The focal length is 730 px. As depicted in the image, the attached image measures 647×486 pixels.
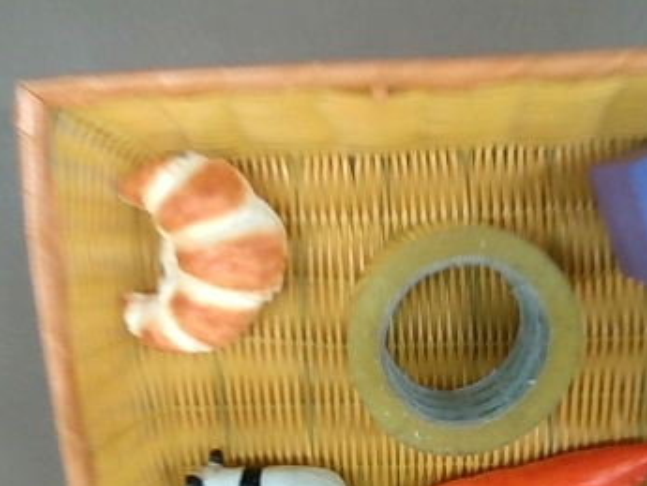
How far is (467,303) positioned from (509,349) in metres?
0.03

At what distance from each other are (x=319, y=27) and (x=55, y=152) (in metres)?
0.15

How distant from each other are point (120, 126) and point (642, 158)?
242 millimetres

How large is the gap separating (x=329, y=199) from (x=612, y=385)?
0.18 metres

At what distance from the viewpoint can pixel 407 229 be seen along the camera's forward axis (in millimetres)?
386

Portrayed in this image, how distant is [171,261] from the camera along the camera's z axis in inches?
14.12

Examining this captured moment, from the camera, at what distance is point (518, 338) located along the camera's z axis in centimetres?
38.4

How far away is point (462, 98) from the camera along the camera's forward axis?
1.093 feet

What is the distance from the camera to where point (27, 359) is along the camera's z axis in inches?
15.91

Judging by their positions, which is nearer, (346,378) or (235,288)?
(235,288)

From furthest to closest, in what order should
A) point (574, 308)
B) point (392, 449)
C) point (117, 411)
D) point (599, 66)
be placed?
1. point (392, 449)
2. point (117, 411)
3. point (574, 308)
4. point (599, 66)

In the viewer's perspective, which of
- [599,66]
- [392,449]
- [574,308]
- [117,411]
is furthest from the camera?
[392,449]

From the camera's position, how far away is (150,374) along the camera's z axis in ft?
1.29

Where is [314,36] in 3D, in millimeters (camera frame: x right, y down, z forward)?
(-5, -106, 379)

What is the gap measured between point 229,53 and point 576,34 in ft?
0.58

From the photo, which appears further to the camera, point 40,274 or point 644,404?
point 644,404

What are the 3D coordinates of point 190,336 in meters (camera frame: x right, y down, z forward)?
(-0.065, 0.046, 0.356)

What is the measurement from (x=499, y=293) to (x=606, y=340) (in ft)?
0.20

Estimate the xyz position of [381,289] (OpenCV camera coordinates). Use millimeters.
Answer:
(27, 22, 341)

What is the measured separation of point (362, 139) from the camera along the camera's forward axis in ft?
1.21

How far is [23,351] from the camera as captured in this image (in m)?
0.40

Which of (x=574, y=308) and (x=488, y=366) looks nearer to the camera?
(x=574, y=308)

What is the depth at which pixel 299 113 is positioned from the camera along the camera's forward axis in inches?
13.53
